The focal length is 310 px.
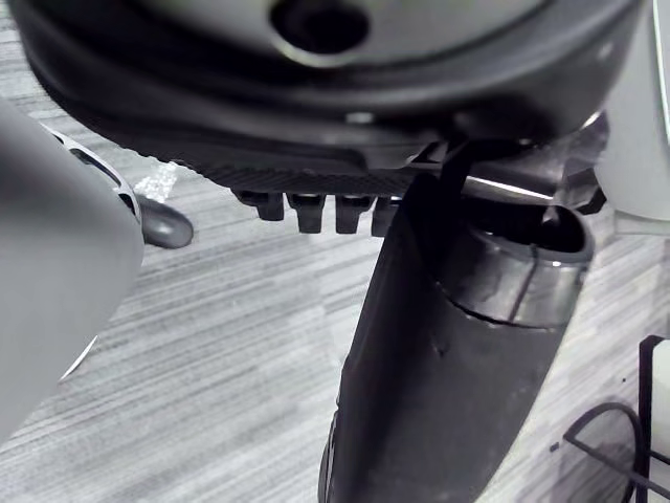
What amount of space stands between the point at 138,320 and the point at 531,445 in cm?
120.6

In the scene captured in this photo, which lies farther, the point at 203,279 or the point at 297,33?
the point at 203,279

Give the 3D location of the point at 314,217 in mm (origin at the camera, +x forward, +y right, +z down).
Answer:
(131, -14, -22)

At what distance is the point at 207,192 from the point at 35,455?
1.767 ft

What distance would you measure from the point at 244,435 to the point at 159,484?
0.561 ft

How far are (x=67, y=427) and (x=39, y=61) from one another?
2.381ft

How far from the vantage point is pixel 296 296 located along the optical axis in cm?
65.8

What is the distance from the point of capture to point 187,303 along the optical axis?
576 millimetres

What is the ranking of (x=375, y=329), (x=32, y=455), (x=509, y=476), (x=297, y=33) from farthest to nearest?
1. (x=509, y=476)
2. (x=32, y=455)
3. (x=375, y=329)
4. (x=297, y=33)

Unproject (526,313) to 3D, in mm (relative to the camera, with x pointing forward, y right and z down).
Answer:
(51, 29, 7)

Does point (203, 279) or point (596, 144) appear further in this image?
point (203, 279)

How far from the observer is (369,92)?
0.045 metres

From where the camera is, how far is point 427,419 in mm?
61

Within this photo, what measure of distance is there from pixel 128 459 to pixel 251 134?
76.3 centimetres

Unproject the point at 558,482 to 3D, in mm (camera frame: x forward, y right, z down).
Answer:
(1160, 786, 794)

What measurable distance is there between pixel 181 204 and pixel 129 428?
0.419 metres

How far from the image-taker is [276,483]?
27.95 inches

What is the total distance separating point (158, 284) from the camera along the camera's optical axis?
21.88 inches

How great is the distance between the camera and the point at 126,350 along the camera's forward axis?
0.551 m

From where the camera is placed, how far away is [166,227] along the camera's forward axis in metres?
0.610

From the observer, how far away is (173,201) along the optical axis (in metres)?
0.551

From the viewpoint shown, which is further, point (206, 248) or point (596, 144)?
point (206, 248)

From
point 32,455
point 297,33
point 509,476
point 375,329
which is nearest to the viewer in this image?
point 297,33
